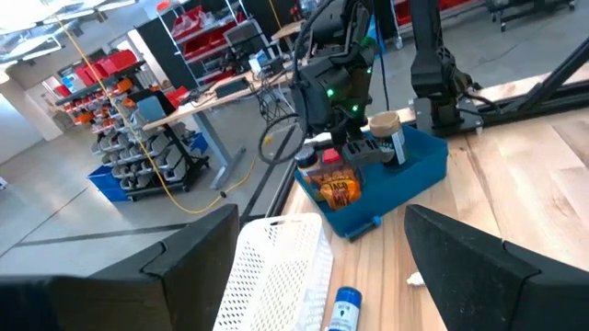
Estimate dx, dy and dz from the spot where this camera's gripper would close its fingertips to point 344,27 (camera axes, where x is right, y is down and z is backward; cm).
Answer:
(5.1, -20.0, -27.1)

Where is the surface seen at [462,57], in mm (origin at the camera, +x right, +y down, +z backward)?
(1667, -1115, -2975)

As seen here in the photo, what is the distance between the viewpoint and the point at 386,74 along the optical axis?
345.1 centimetres

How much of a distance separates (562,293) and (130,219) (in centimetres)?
339.3

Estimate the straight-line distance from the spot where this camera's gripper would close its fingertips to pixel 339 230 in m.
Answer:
0.41

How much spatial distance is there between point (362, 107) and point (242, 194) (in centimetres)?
219.1

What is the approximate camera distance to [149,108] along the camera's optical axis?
8.080ft

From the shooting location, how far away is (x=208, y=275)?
0.08 meters

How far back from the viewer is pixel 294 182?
2.392 ft

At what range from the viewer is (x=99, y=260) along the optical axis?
2503 mm

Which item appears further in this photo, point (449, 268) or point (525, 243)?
point (525, 243)

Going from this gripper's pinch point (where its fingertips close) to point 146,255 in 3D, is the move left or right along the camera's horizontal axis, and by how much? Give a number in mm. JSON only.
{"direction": "left", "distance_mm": 45}

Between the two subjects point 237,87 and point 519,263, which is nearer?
point 519,263

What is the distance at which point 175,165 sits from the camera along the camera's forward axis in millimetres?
2912

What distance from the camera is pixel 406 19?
12.002 feet

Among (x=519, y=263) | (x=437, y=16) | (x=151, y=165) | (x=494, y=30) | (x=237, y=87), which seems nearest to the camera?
(x=519, y=263)

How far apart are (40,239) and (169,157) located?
1.97 metres

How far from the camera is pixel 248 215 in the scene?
2246mm

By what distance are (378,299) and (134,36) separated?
550.7 centimetres

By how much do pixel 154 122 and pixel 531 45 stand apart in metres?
3.37

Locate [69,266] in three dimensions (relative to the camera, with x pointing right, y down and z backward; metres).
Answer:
(-2.018, 0.871, -2.614)

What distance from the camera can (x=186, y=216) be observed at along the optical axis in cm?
258.3

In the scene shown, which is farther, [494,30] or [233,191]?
[494,30]

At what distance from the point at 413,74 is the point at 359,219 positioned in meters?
0.31

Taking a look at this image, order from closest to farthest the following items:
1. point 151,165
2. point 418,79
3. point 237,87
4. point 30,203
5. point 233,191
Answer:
point 418,79 → point 237,87 → point 233,191 → point 151,165 → point 30,203

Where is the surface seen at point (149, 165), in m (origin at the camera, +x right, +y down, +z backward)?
(-1.450, -0.021, -2.919)

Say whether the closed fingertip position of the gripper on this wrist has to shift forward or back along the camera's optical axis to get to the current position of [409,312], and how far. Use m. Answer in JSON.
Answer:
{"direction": "forward", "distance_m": 0.265}
